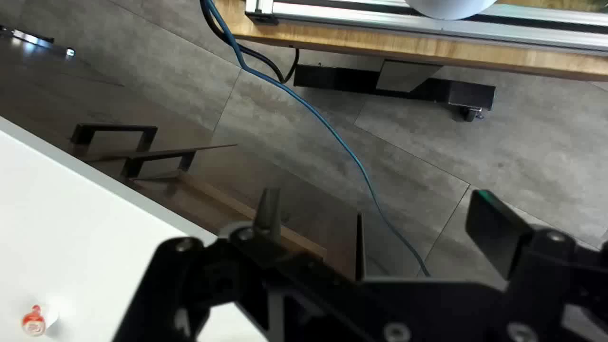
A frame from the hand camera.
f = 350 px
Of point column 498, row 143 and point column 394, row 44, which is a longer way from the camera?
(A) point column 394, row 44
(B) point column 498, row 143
(B)
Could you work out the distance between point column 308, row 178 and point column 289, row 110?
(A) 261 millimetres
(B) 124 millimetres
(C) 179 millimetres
(A)
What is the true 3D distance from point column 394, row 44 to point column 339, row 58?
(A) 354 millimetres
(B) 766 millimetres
(B)
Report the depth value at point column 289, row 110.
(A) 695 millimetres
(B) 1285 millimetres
(B)
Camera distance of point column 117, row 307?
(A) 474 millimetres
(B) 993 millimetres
(A)
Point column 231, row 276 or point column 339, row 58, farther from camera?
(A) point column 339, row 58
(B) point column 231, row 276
(A)
